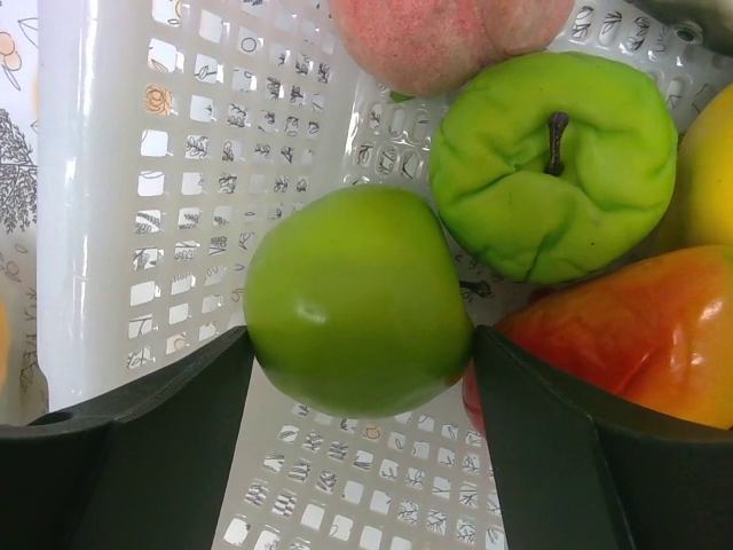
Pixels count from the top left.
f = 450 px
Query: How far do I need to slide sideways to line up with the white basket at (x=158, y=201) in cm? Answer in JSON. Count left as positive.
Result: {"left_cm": 5.4}
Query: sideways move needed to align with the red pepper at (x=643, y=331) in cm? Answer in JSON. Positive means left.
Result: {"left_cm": -6.9}
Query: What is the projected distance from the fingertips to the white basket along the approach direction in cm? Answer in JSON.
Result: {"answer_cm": 1.1}
